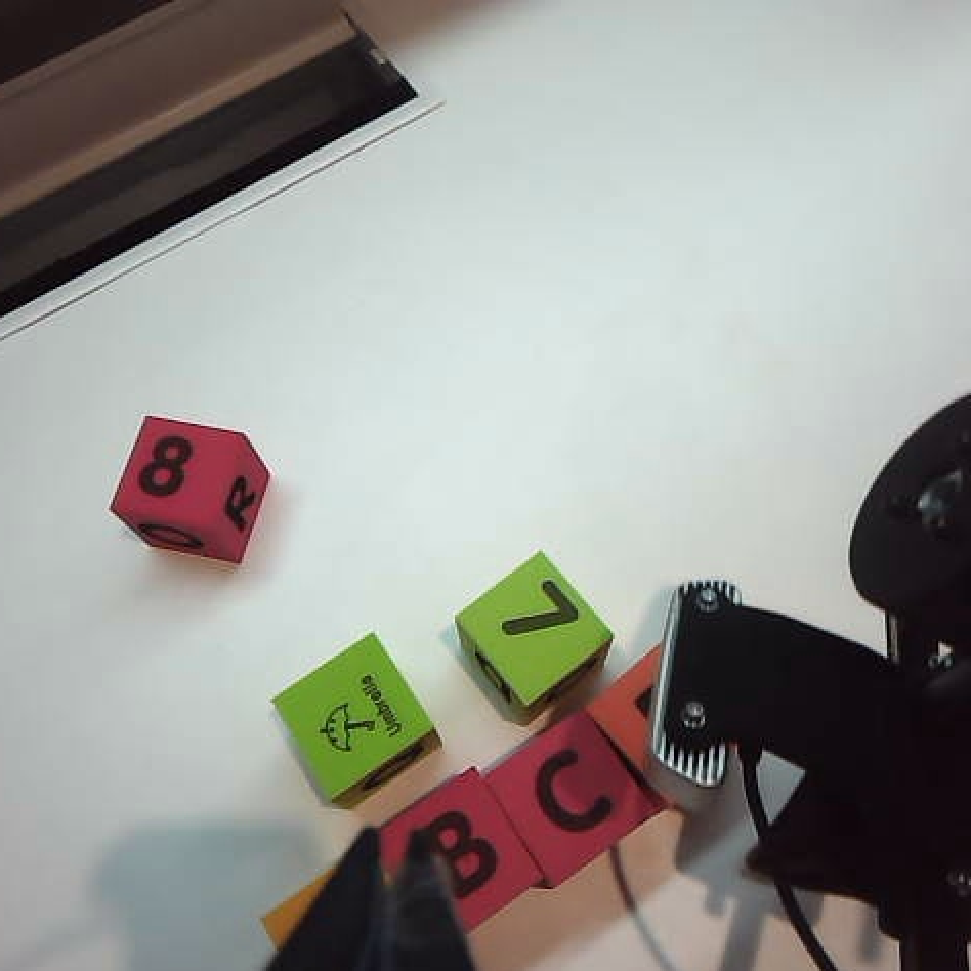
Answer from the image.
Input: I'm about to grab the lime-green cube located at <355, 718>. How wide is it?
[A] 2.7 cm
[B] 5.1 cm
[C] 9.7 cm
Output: B
